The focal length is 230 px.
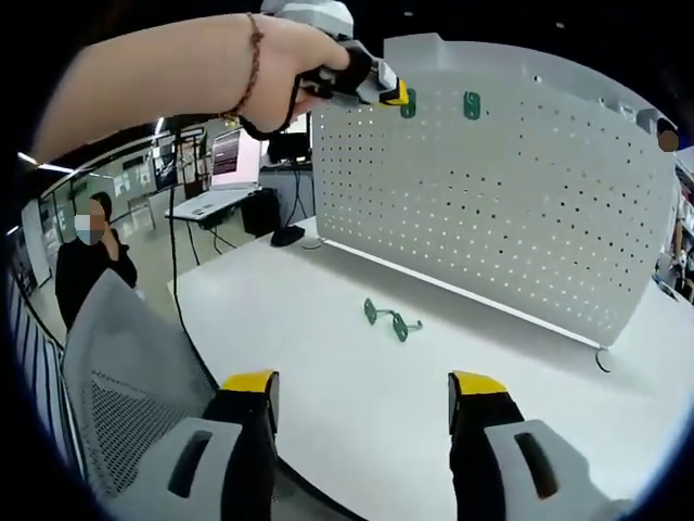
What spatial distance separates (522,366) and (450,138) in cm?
34.7

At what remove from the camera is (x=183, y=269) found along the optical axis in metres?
1.89

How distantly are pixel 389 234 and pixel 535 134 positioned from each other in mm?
320

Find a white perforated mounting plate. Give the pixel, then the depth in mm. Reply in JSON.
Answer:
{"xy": [521, 217], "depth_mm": 271}

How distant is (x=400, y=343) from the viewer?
296 millimetres

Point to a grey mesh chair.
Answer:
(119, 380)

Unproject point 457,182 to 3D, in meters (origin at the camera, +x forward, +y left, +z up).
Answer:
(0.315, -0.147, 0.129)

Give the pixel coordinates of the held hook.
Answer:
(408,104)

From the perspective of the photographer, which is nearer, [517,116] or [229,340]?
[517,116]

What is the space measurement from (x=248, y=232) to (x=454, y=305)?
286.6 cm

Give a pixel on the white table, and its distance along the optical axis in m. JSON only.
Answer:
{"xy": [325, 358], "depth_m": 0.273}

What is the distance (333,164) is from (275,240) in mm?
244

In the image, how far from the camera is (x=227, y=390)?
79 mm

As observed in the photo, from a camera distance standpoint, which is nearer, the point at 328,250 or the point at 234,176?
the point at 328,250

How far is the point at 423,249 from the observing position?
40.4 centimetres

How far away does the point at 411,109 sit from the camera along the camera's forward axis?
30.1 centimetres

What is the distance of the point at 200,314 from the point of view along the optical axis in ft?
1.08

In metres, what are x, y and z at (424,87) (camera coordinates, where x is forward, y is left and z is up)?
(0.269, -0.099, 0.281)

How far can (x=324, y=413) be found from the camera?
20.7 centimetres

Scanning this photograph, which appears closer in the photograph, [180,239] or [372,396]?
[372,396]

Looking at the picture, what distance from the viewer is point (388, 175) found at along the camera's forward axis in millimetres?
384
